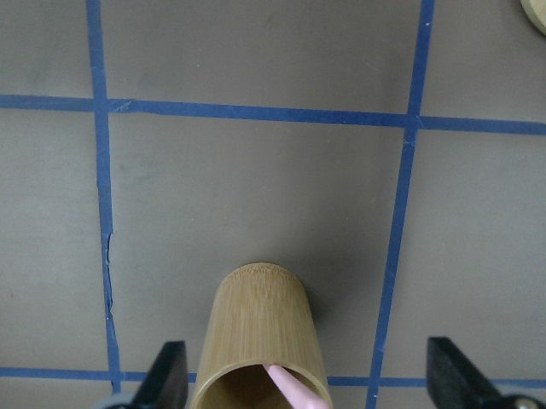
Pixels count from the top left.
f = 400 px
Tell me how far into the scene pixel column 461, row 377 sits, measured from the camera. Reply in plain English.
Estimated at 11.8 centimeters.
Please report the distance between the lens and pixel column 306, row 65. Reply in plain English.
That's 29.1 centimeters.
Camera distance of pixel column 14, row 377? Reply in plain English.
Looks like 35.6 centimeters.
does pixel column 320, row 378 exceed 13 centimeters in distance from the camera
Yes.
How far apart, point to point, are pixel column 461, row 377 and pixel column 35, row 210? Reply in plain English.
It's about 31.8 centimeters.
Tell me how far into the scene pixel column 315, row 126 sits, measured from the camera. Reply in plain English.
I'd estimate 30.3 centimeters.
dist pixel column 320, row 378 to pixel column 306, row 65? Reply in plain English.
Around 21.1 centimeters.
